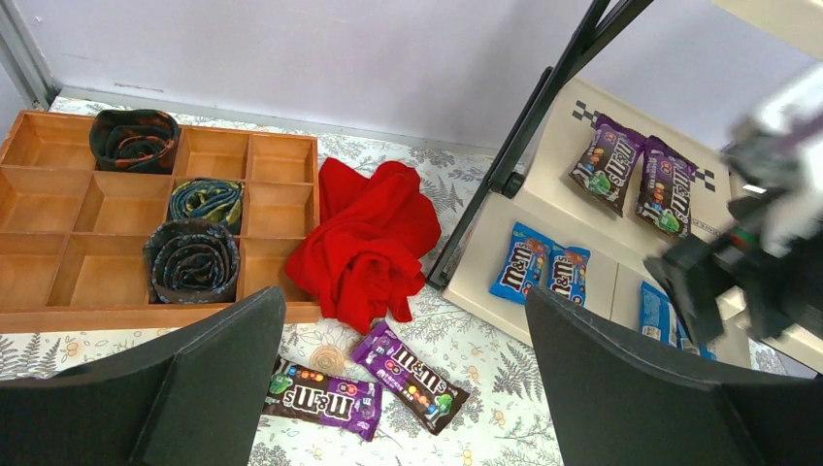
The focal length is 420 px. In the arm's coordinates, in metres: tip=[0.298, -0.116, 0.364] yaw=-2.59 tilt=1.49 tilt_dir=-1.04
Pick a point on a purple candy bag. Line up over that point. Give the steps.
Purple candy bag: pixel (312, 397)
Going straight down, the gripper lands at: (314, 445)
Offset right in the image ≈ -0.009 m
Offset up in the image ≈ 0.042 m
Image right, in the arm's axes = (cos(yaw), sin(yaw)) = (cos(-2.59), sin(-2.59)) = (-0.852, -0.524)
Image up, in the arm's axes = (-sin(yaw), cos(yaw)) = (0.524, -0.852)
Move = offset right × image right + offset up × image up = -0.009 × (-0.852, -0.524) + 0.042 × (0.524, -0.852) = (0.030, -0.031) m
New position = tip + move = (0.298, -0.116) + (0.030, -0.031) = (0.328, -0.147) m
Length of the move = √(0.030² + (-0.031)²) = 0.043 m
Already lined up (within 0.02 m)? 0.043 ≥ 0.02, so no
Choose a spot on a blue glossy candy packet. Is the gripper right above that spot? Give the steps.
Blue glossy candy packet: pixel (521, 272)
Going straight down, the gripper lands at: (314, 445)
Offset right in the image ≈ 0.239 m
Offset up in the image ≈ 0.215 m
Image right, in the arm's axes = (cos(yaw), sin(yaw)) = (cos(-2.59), sin(-2.59)) = (-0.852, -0.524)
Image up, in the arm's axes = (-sin(yaw), cos(yaw)) = (0.524, -0.852)
Move = offset right × image right + offset up × image up = 0.239 × (-0.852, -0.524) + 0.215 × (0.524, -0.852) = (-0.091, -0.308) m
New position = tip + move = (0.298, -0.116) + (-0.091, -0.308) = (0.207, -0.424) m
Length of the move = √((-0.091)² + (-0.308)²) = 0.321 m
Lined up (within 0.02 m)? 0.321 ≥ 0.02, so no
